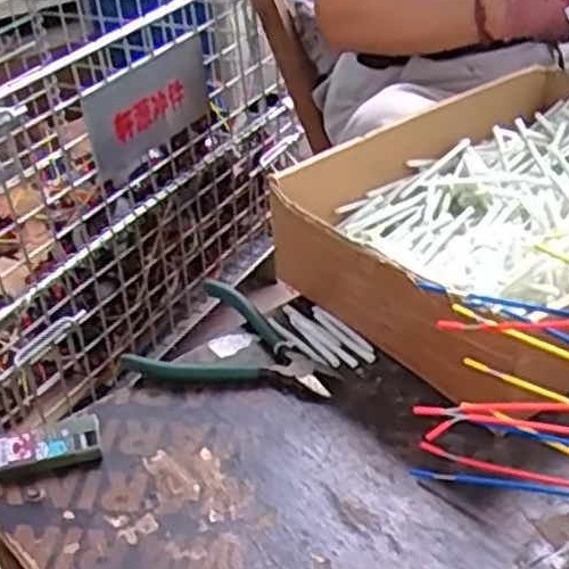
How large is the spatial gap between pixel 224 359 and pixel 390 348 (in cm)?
11.9

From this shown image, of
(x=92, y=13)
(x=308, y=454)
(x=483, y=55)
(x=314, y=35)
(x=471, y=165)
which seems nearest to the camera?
(x=308, y=454)

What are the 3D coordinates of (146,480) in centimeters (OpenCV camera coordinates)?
(-8.6, 12.2, 50.4)

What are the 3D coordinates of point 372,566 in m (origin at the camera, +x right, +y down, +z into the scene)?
(0.049, 0.156, 0.452)

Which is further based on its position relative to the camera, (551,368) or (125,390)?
(125,390)

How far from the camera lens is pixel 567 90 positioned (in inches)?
29.57

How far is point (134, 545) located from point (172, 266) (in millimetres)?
862

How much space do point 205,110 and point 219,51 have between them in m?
0.149

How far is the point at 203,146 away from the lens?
128.8 cm

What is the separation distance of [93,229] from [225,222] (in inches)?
12.59

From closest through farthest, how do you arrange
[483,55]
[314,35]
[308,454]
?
[308,454] → [483,55] → [314,35]

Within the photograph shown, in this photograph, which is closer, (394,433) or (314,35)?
(394,433)

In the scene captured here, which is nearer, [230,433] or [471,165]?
[230,433]

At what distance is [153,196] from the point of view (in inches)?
47.05

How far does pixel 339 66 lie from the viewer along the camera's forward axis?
113.9cm

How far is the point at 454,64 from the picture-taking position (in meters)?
1.036

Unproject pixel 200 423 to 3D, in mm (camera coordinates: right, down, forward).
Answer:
(-56, 93, 544)

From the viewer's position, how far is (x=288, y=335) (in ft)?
1.997

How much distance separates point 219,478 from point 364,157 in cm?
29.2

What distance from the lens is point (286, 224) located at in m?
0.617

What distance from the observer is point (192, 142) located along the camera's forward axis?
4.116 feet

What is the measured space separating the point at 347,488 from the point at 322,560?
53 millimetres

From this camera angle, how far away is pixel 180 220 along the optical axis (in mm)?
1277
